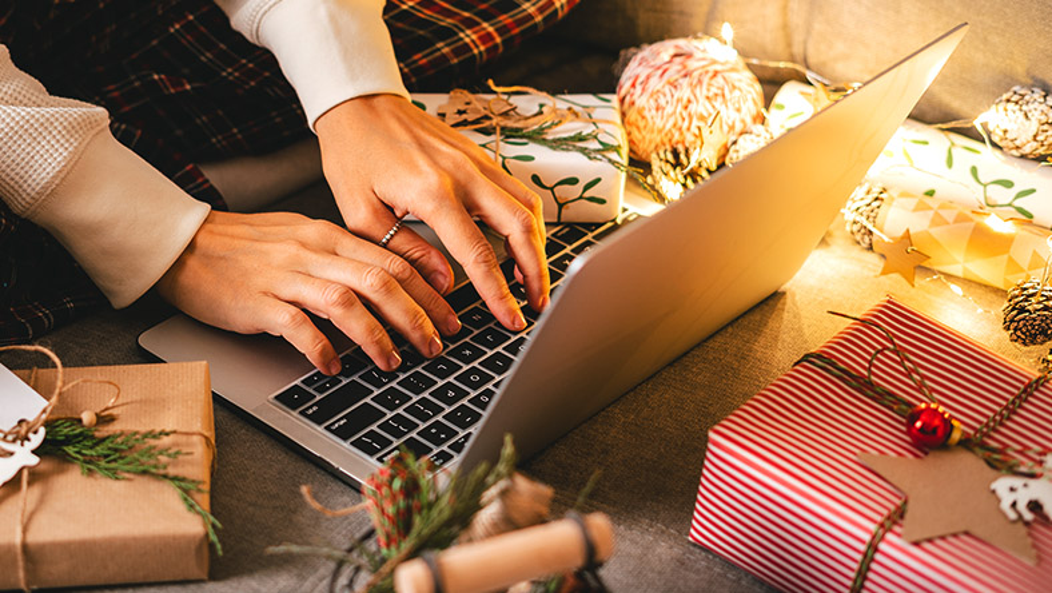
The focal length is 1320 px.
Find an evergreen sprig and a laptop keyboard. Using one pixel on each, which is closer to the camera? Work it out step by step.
Evergreen sprig: pixel (124, 461), depth ~ 61.1 cm
Laptop keyboard: pixel (434, 382), depth ~ 71.3 cm
Compare the depths: 61.1 < 71.3
Answer: evergreen sprig
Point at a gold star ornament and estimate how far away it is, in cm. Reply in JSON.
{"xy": [952, 498], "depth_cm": 58.9}
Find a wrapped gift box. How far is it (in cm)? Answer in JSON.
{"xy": [560, 168], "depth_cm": 85.9}
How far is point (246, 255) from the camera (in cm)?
76.4
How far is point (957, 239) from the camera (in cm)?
82.1
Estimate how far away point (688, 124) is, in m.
0.884
